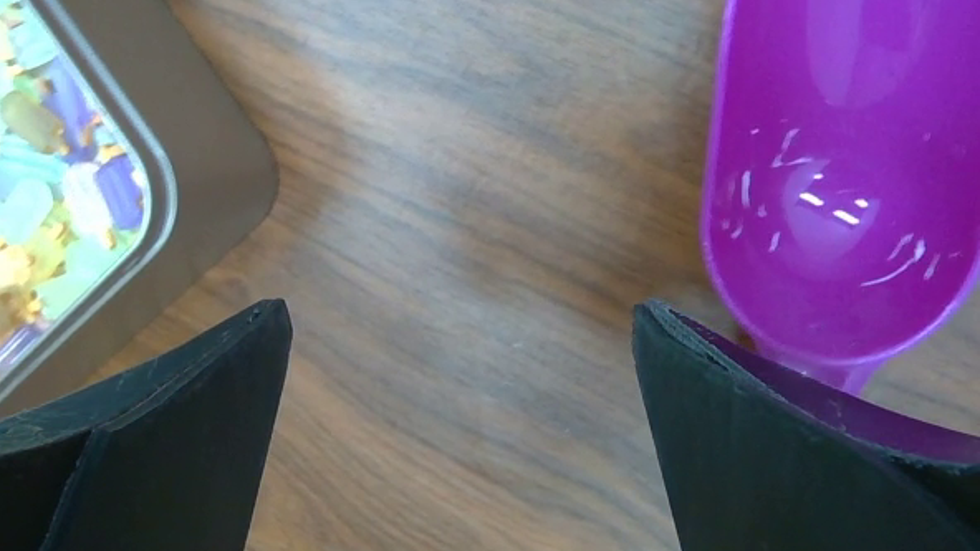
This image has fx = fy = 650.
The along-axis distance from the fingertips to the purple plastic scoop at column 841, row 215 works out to twenty-eight millimetres.
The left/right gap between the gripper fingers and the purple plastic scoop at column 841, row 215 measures ninety-eight millimetres to the right.
